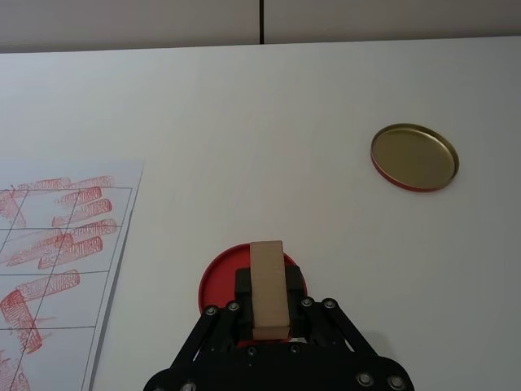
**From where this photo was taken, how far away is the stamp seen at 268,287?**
Around 174 millimetres.

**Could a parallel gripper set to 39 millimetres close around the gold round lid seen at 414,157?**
No.

